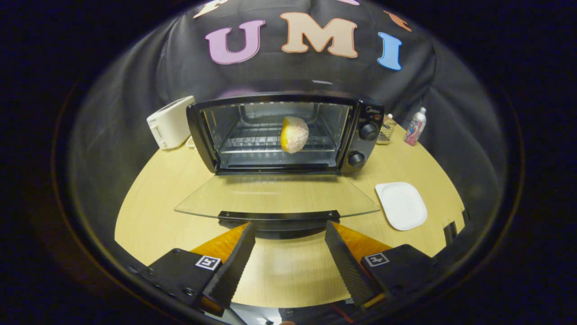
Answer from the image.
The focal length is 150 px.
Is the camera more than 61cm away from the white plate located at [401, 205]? no
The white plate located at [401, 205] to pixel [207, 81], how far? 95.2cm
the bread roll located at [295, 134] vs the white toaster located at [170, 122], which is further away the white toaster
